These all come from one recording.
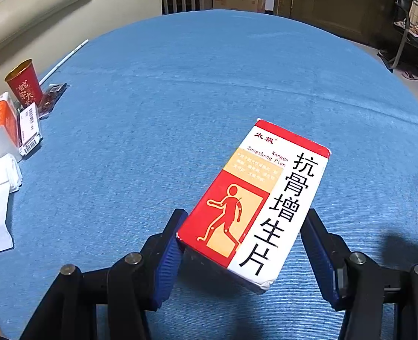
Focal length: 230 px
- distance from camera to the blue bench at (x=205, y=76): 0.340 meters
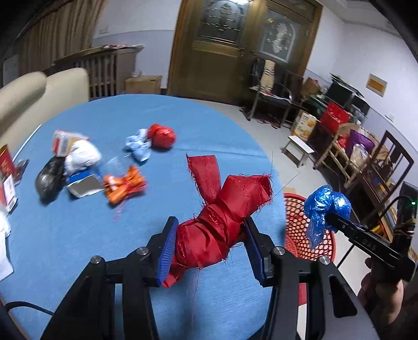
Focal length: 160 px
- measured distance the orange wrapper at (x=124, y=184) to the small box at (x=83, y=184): 0.075 meters
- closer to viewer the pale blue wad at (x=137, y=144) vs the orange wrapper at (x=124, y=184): the orange wrapper
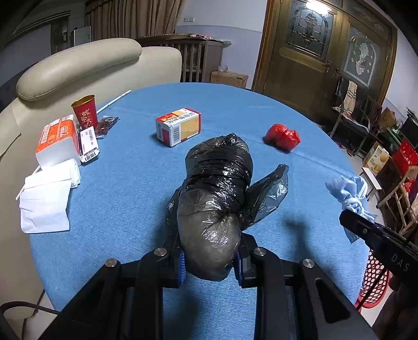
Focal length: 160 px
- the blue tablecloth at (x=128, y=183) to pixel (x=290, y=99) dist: 2.700 meters
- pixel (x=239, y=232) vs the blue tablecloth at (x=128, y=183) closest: pixel (x=239, y=232)
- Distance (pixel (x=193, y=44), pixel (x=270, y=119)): 1.807 meters
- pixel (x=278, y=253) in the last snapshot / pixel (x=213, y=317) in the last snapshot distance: 0.113 meters
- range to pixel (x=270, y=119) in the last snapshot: 0.447 meters
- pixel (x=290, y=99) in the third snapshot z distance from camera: 2.209 meters
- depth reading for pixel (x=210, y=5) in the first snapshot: 1.784 meters
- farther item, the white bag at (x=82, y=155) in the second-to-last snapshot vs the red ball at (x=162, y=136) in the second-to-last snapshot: the red ball
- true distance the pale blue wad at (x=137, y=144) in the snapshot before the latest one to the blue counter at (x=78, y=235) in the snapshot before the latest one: 0.208 meters
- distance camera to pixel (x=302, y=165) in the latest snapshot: 0.311 meters
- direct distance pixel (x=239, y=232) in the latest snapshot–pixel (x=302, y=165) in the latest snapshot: 0.291 meters
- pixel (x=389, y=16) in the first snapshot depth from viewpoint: 1.468 meters
